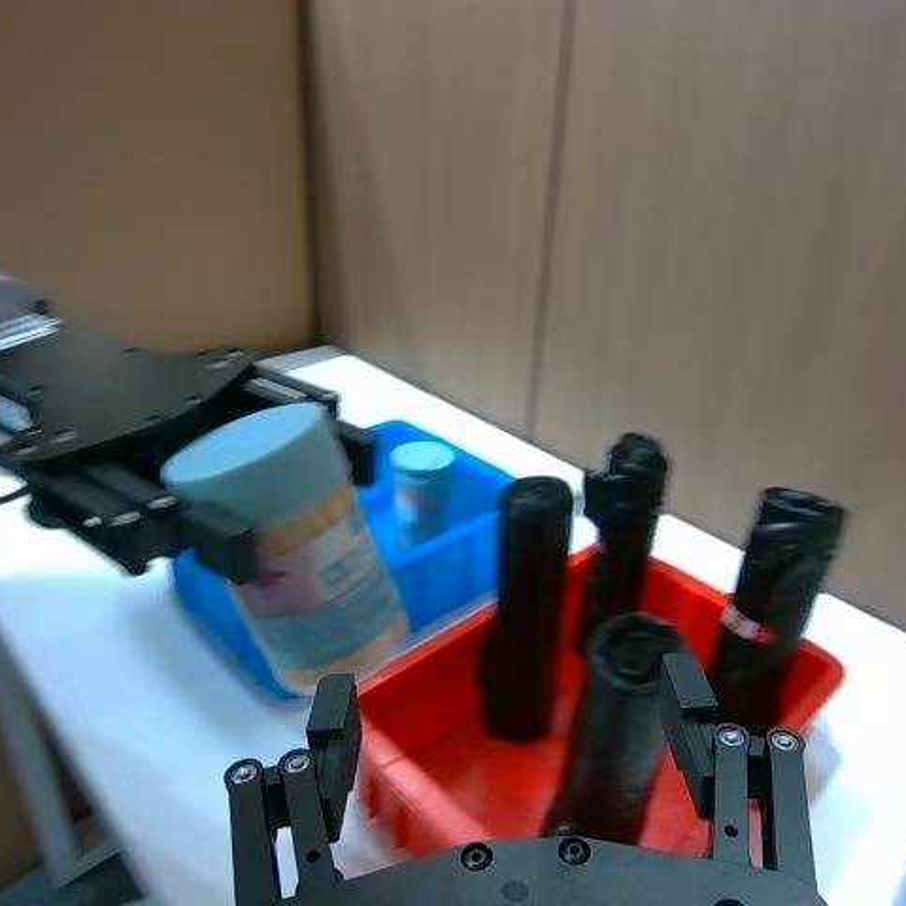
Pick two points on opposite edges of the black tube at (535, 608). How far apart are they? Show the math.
Physical size ≈ 3.5 cm
Endpoints: (496, 605), (560, 611)
Size in the image = √((560 - 496)² + (611 - 605)²) = 64 px
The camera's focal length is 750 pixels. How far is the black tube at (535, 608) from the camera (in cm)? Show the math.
Depth = focal length · physical size / size in the image = 750 · 3.5 / 64 = 41.0 cm
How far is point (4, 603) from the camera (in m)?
0.522
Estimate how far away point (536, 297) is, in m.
0.728
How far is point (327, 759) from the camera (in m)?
0.141
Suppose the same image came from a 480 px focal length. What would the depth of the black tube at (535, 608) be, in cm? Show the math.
Depth = focal length · physical size / size in the image = 480 · 3.5 / 64 = 26.2 cm
